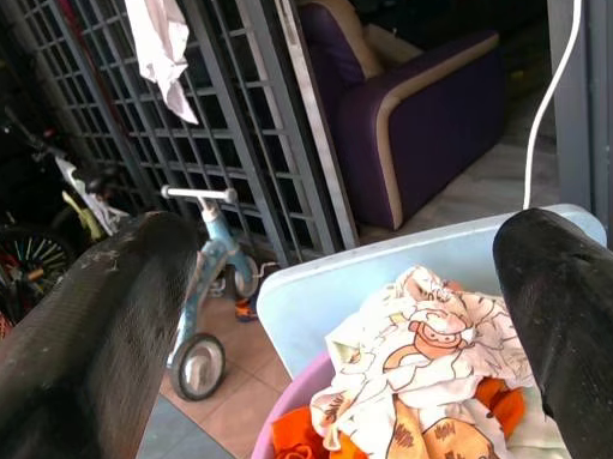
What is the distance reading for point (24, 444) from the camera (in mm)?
56

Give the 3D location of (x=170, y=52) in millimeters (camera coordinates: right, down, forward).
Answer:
(-363, -477, 1290)

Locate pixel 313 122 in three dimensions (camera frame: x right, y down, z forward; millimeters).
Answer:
(23, -325, 1467)

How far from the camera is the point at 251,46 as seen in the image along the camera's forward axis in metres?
1.339

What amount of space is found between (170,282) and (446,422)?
0.326 meters

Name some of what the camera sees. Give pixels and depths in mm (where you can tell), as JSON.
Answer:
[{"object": "purple armchair", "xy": [420, 115]}, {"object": "clothes", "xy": [433, 404], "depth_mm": 367}, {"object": "tricycle", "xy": [197, 285]}]

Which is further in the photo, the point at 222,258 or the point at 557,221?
the point at 222,258

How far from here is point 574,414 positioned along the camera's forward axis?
7.6 centimetres

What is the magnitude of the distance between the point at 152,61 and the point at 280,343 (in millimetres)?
1028

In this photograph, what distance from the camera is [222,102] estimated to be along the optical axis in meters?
1.457

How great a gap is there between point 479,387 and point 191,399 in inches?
44.27

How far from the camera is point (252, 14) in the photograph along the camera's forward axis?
128.5cm

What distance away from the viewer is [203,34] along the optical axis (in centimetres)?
134.5

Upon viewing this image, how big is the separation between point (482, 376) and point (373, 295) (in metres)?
0.149

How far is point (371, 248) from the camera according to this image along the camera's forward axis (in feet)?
1.777

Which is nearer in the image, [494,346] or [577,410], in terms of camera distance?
[577,410]

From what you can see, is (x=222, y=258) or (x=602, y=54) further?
(x=222, y=258)

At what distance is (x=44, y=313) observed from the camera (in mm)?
64
